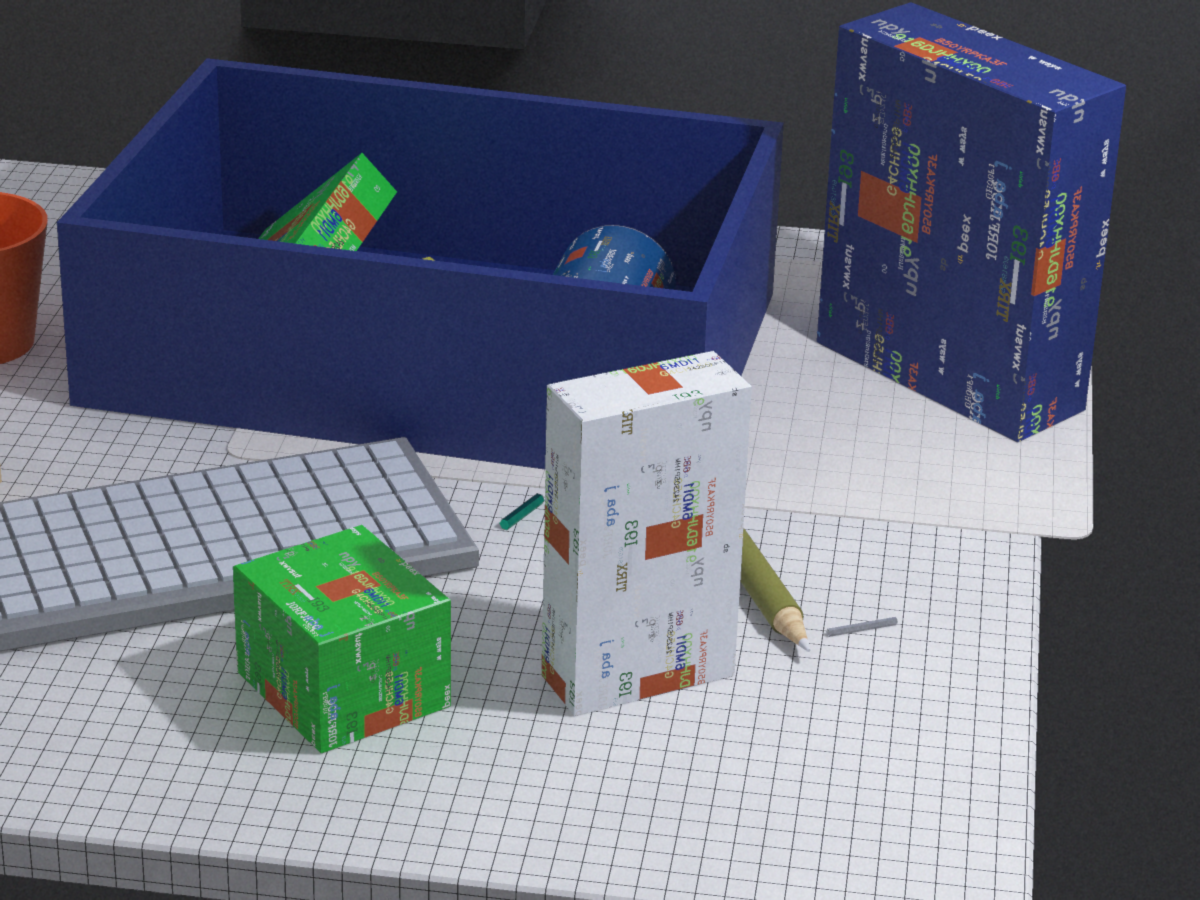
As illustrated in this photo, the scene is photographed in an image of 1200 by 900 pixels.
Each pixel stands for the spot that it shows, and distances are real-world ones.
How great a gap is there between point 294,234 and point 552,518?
39.5 centimetres

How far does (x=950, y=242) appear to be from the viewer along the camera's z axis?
1.70 meters

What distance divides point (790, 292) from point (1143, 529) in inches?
52.96

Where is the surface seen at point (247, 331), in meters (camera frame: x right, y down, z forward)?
(-0.203, -0.068, 1.673)

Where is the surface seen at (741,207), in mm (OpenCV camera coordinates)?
(83, -143, 1708)

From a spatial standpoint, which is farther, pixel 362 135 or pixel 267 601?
pixel 362 135

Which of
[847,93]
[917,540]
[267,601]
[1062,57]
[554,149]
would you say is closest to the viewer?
[267,601]

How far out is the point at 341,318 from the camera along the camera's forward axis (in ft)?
5.43

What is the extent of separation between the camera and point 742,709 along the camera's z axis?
147.1 centimetres

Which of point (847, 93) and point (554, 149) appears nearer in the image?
point (847, 93)

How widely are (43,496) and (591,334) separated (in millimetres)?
317

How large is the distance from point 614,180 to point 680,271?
7.4 cm

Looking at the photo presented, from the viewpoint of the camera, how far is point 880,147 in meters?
1.72

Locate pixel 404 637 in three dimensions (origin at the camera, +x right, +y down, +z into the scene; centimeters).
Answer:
(-9.6, 9.2, 142.6)

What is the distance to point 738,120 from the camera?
5.975ft

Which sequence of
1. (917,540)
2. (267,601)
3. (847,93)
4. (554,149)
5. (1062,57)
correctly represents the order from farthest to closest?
(1062,57), (554,149), (847,93), (917,540), (267,601)

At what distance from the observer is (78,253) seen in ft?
5.49

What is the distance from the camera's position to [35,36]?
4.28m

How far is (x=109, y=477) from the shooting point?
165.5 centimetres

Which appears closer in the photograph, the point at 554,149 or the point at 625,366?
the point at 625,366

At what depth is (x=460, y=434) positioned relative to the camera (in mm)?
1675

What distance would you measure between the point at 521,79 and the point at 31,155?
2.370 ft

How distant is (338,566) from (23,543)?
0.20 metres
